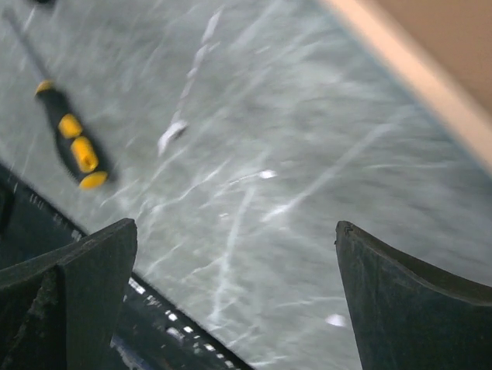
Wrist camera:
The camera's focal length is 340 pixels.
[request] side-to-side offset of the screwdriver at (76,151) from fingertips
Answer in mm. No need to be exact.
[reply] left by 130 mm
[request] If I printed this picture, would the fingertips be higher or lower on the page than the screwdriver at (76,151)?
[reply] lower
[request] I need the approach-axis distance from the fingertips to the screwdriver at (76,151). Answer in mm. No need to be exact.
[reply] approx. 108 mm
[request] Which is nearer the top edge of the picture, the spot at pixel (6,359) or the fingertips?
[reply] the fingertips
